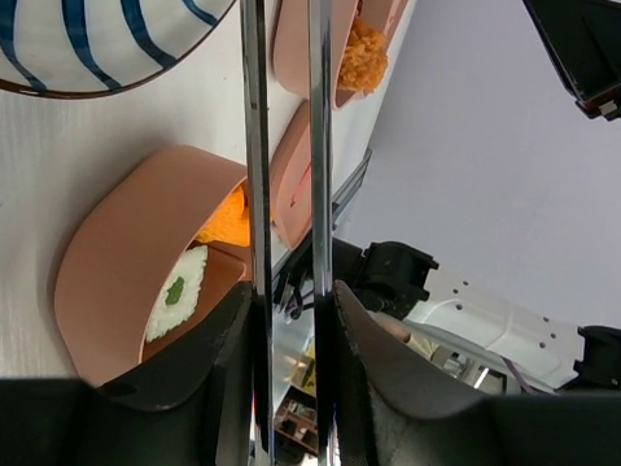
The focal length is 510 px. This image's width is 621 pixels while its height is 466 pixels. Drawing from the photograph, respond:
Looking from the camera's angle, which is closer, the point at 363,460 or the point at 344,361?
the point at 363,460

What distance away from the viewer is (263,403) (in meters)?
0.128

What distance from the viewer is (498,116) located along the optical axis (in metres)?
0.810

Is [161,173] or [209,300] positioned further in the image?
[209,300]

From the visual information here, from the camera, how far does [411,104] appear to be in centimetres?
84.2

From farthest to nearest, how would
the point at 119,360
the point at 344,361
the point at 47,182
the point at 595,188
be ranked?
1. the point at 595,188
2. the point at 119,360
3. the point at 47,182
4. the point at 344,361

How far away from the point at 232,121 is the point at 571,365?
495 millimetres

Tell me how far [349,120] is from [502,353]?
32.7cm

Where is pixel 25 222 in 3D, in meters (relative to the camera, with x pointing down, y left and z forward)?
(-0.003, 0.089, 0.153)

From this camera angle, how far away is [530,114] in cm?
79.4

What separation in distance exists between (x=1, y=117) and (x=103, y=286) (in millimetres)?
66

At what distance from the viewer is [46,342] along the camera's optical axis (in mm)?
189

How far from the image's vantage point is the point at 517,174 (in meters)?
0.843

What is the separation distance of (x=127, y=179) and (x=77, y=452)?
165mm

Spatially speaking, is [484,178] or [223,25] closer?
[223,25]

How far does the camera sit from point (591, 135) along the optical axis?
77.9 cm

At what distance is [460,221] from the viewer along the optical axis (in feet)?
3.011

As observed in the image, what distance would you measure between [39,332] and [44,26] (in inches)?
4.49

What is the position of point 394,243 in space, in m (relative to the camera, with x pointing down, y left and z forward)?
(0.013, -0.103, 0.630)

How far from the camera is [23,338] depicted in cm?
17.4

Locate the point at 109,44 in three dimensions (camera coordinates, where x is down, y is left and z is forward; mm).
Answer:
(-54, 58, 142)

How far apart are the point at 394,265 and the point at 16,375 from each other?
480 mm

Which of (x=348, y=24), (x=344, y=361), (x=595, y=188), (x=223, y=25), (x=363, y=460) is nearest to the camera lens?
(x=363, y=460)
